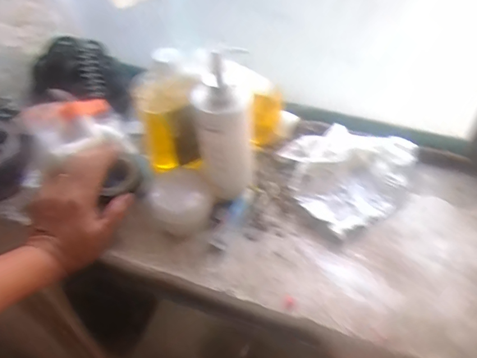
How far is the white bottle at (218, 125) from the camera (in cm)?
44.8
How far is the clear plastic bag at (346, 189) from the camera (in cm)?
50.3
